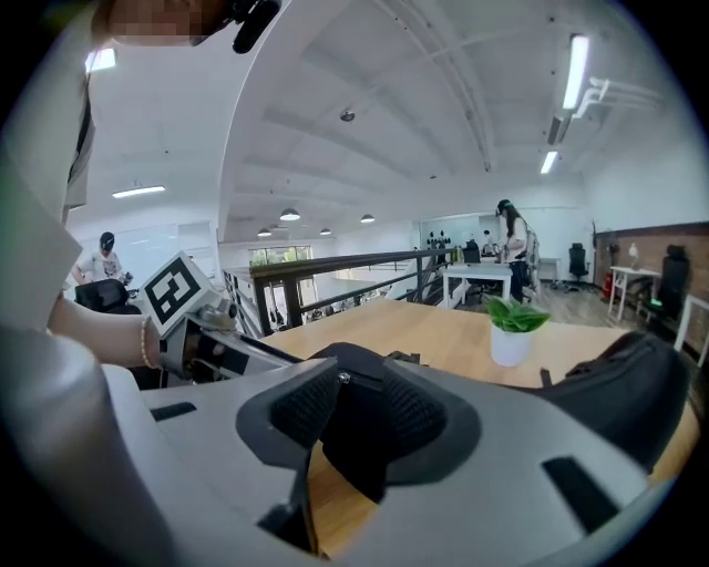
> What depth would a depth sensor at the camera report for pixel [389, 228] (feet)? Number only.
20.2
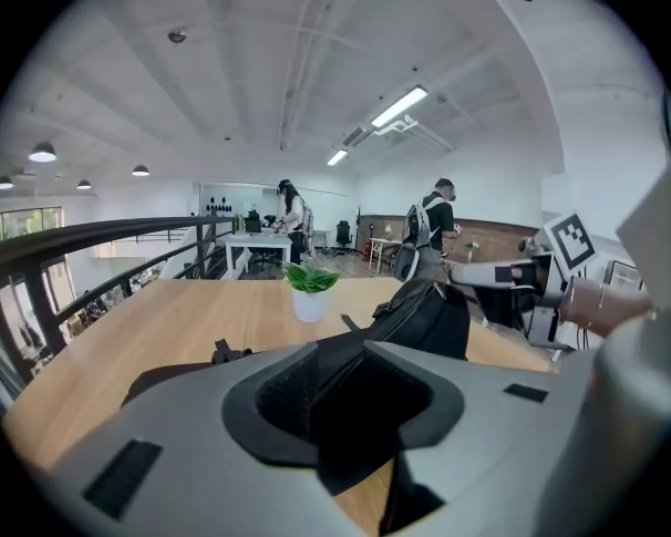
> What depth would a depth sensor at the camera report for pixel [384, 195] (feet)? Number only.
14.0
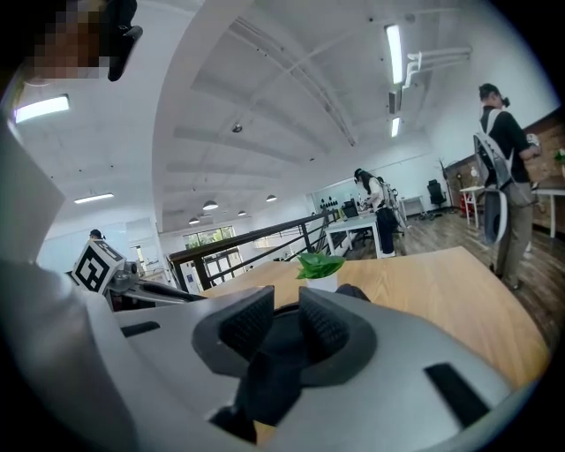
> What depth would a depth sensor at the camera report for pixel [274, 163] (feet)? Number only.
18.0
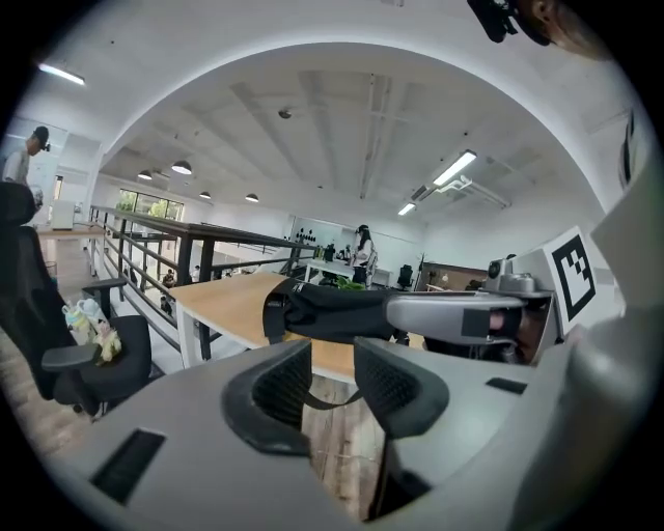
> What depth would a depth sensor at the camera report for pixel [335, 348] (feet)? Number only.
1.4
